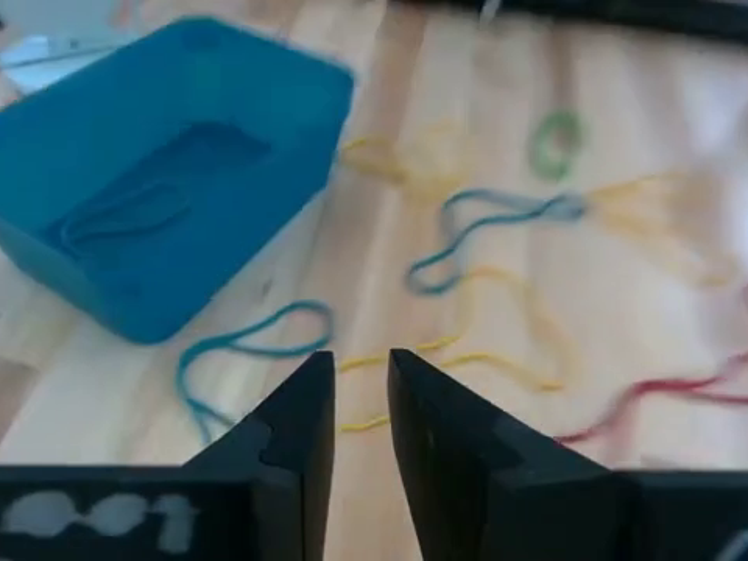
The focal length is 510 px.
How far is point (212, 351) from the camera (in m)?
0.241
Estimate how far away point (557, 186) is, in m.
0.333
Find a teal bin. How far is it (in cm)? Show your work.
Pixel: (134, 178)
Edge pixels: (84, 69), (260, 247)
Size in pixels = sqrt((260 - 84)^2 + (247 - 69)^2) = 250 px
Real size: about 13.9 cm
Depth = focal length * real size / size in pixels = 510 * 13.9 / 250 = 28.4 cm
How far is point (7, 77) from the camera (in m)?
0.382
